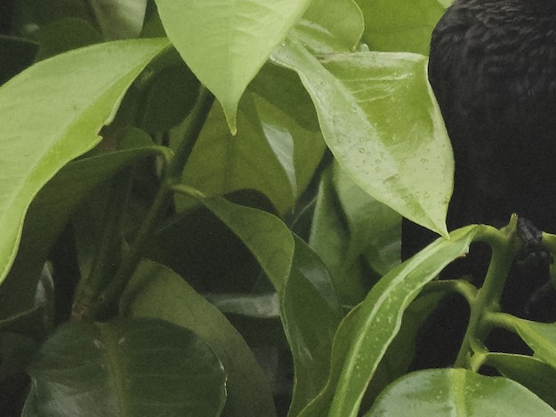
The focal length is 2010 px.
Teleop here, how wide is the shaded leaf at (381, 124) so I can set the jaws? Around 5.2cm
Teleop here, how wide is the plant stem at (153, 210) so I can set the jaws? Around 0.7cm
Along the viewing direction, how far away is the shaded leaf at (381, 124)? Around 90.3cm
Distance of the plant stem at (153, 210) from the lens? Around 100.5cm
